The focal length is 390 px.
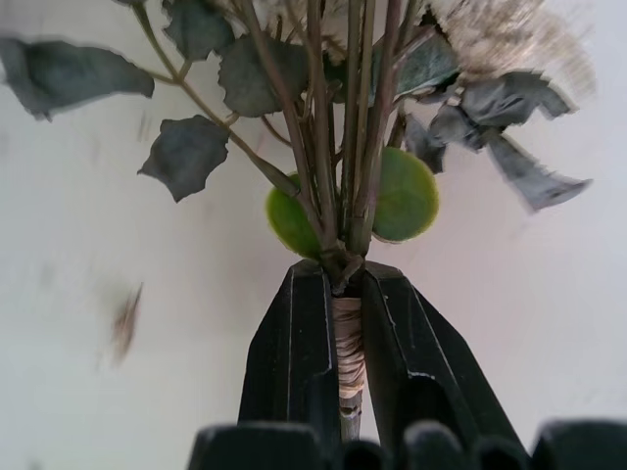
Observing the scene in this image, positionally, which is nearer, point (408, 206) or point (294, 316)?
point (294, 316)

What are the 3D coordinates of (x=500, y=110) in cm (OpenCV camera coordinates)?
(5.6, -3.6, 11.1)

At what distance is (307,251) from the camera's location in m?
0.094

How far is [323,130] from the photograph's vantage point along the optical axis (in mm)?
87

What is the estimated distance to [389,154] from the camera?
0.097 meters

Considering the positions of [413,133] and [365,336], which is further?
[413,133]

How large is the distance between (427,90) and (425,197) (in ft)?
0.106

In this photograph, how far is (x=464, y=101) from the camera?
0.110 metres

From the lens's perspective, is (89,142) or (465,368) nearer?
(465,368)

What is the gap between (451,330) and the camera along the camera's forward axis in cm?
7.1

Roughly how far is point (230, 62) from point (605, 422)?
9.7cm

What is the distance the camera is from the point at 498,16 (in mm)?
105

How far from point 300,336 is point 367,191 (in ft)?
0.131

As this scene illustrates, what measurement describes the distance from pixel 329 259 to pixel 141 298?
0.065m

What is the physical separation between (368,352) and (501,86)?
8.3 centimetres

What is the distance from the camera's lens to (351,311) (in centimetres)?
9.1

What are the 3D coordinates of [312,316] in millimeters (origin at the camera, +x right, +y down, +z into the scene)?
(1, 15, 71)

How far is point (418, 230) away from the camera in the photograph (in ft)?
0.323

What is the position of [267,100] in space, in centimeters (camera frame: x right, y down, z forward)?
(-1.0, -3.2, 9.2)

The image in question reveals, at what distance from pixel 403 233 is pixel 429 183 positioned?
1.5cm

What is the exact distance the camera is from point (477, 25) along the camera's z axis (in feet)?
0.341
